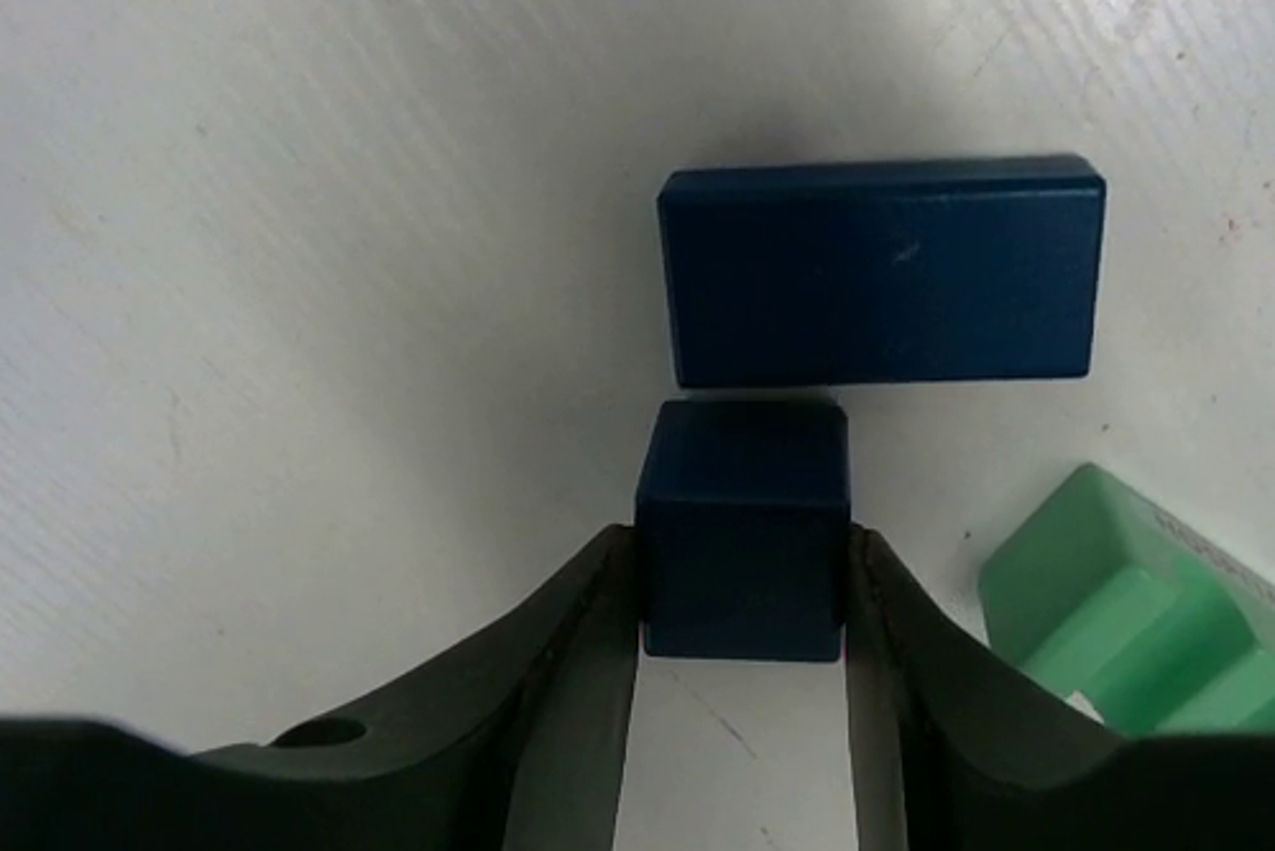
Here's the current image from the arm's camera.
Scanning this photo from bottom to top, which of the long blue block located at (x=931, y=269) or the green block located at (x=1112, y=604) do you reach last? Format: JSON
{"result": "the long blue block"}
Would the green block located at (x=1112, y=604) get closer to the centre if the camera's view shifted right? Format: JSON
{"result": "yes"}
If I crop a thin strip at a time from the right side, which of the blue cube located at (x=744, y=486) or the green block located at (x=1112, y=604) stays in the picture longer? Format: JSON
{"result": "the blue cube"}
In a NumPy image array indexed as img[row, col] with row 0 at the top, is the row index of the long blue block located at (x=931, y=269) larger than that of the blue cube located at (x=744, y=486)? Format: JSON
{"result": "no"}
